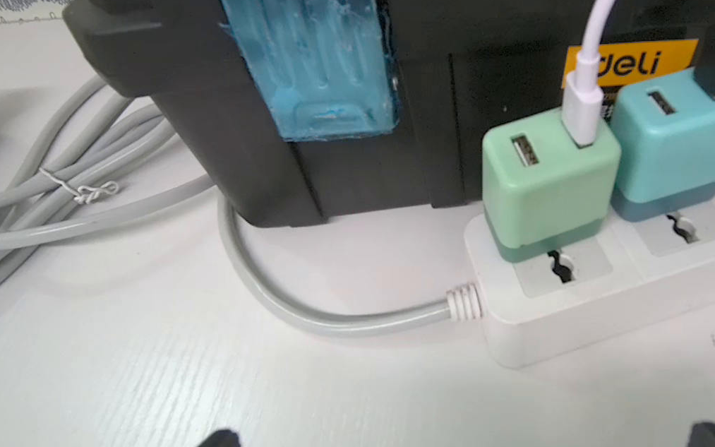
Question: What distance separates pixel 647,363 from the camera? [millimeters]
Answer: 166 mm.

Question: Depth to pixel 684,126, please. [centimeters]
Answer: 13.3 cm.

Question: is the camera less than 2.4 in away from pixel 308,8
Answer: No.

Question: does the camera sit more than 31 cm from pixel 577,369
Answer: No.

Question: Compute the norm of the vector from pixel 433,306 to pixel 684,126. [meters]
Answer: 0.114 m.

